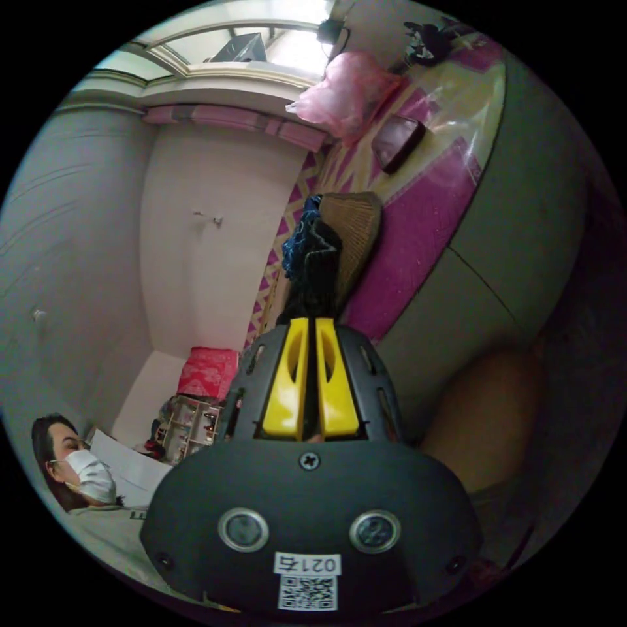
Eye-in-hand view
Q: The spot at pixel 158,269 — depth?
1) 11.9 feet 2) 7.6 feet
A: 2
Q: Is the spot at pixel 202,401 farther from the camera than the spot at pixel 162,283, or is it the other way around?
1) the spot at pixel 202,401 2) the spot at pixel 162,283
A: 1
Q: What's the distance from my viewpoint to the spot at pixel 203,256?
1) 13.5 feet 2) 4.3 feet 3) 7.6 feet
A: 3
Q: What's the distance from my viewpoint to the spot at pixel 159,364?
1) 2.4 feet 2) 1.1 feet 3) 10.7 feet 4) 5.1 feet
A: 3
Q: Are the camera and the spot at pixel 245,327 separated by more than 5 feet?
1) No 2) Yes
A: 2
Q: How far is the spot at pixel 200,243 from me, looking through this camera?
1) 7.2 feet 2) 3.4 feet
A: 1
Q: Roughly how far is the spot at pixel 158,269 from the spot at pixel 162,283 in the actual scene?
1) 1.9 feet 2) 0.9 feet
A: 2
